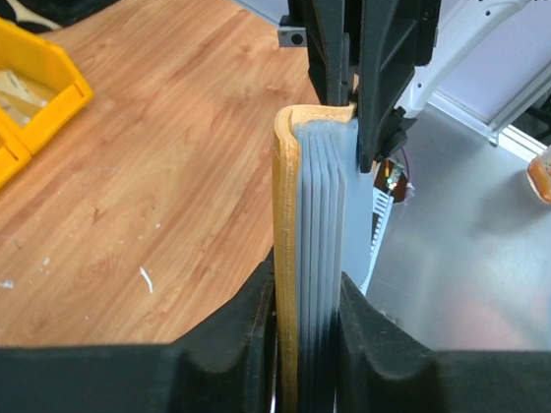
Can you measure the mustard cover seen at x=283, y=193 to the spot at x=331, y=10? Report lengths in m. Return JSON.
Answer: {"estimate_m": 0.093}
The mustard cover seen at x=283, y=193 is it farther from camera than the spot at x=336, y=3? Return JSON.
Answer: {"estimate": false}
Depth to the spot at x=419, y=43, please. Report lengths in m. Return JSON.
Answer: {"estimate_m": 0.198}
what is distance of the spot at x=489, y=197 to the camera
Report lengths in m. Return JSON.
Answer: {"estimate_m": 0.755}
